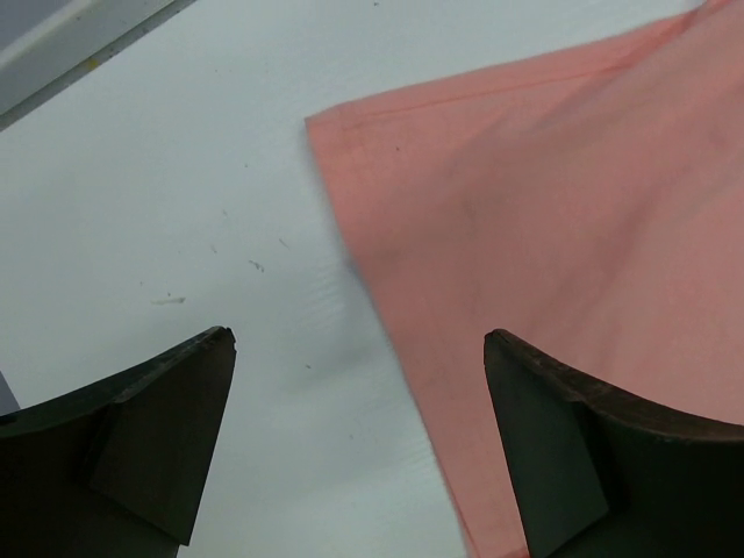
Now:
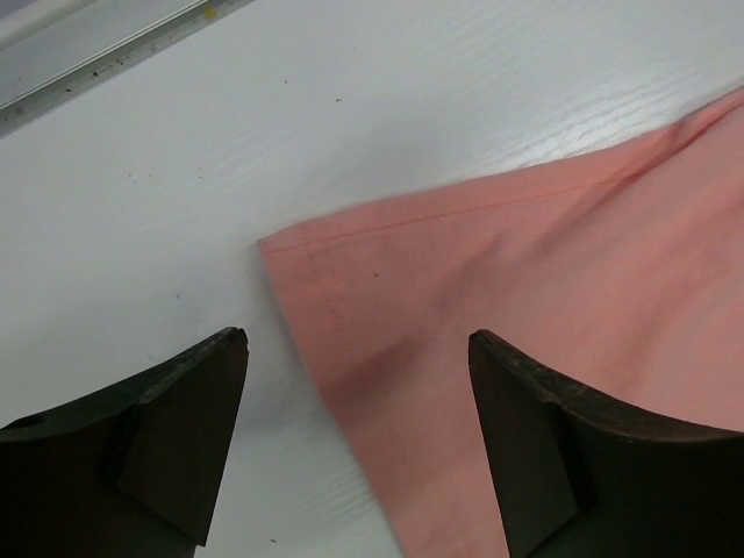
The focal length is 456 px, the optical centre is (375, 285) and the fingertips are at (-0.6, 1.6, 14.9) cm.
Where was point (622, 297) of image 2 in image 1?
[621, 173]
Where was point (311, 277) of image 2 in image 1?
[345, 148]
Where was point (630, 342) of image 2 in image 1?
[627, 216]
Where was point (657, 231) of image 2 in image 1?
[657, 111]
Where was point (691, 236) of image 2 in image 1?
[692, 116]
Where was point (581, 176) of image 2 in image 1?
[585, 63]
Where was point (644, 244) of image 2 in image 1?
[644, 123]
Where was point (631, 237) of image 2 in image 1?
[631, 117]
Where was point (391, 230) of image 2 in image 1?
[411, 111]
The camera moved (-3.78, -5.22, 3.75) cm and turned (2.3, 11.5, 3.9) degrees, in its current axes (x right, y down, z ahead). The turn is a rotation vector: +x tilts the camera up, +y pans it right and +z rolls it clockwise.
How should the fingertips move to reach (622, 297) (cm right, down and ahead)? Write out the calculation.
Match in image 1: (621, 173)
Lens distortion: small
Corrected for the turn = (621, 173) rotated by (-2.3, -11.5, -3.9) degrees = (505, 188)
Shift in x = 505 − 622 = -117 px
Pixels from centre = 505 − 375 = 130 px
Depth = (focal length × move right − pixels from centre × move ahead) ÷ shift = (456 × (-3.78) − 130 × 3.75) ÷ (-117) = (-1723.68 − 487.5) ÷ (-117) = -2211.18 ÷ (-117) = 18.9 cm
Right of the camera = (x − centre x) × depth ÷ focal length = (622 − 375) × 18.9 ÷ 456 = 10.2 cm
Down from the camera = (y − centre y) × depth ÷ focal length = (297 − 285) × 18.9 ÷ 456 = 0.5 cm
Offset = (right, down, depth) − fingertips = (10.2, 0.5, 18.9) − (-0.6, 1.6, 14.9) = (10.8, -1.1, 4.0) cm
Would the fingertips close on that exact spot? no
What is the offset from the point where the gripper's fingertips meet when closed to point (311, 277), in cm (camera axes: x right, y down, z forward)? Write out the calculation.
Match in image 1: (345, 148)
Lens distortion: small
Corrected for the turn = (345, 148) rotated by (-2.3, -11.5, -3.9) degrees = (242, 169)
Shift in y = 169 − 277 = -108 px
Pixels from centre = 169 − 285 = -116 px
Depth = (focal length × move down − pixels from centre × move ahead) ÷ shift = (456 × (-5.22) − (-116) × 3.75) ÷ (-108) = (-2380.32 − (-435)) ÷ (-108) = -1945.32 ÷ (-108) = 18.0 cm
Right of the camera = (x − centre x) × depth ÷ focal length = (311 − 375) × 18.0 ÷ 456 = -2.5 cm
Down from the camera = (y − centre y) × depth ÷ focal length = (277 − 285) × 18.0 ÷ 456 = -0.3 cm
Offset = (right, down, depth) − fingertips = (-2.5, -0.3, 18.0) − (-0.6, 1.6, 14.9) = (-1.9, -1.9, 3.1) cm
Would the fingertips close on that exact spot? no
